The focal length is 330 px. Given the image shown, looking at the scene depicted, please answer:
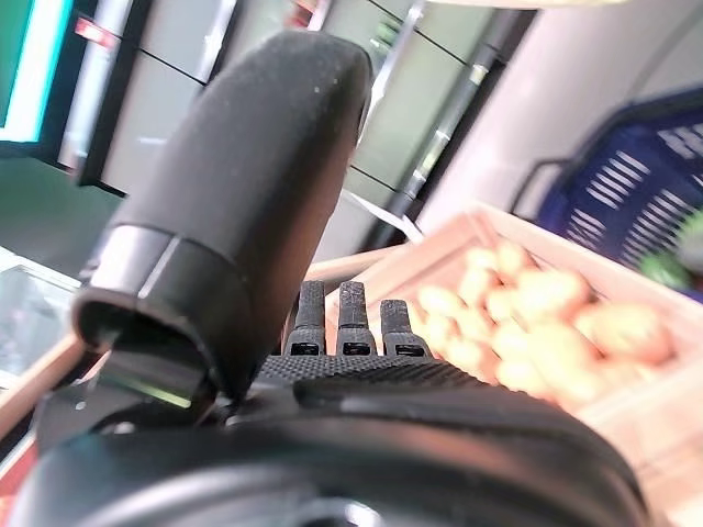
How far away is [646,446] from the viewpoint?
9.90 inches

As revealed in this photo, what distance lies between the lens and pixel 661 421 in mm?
245

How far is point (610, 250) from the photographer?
1.995 feet

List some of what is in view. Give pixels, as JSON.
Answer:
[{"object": "potatoes", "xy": [527, 318]}]

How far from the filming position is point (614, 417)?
247 millimetres
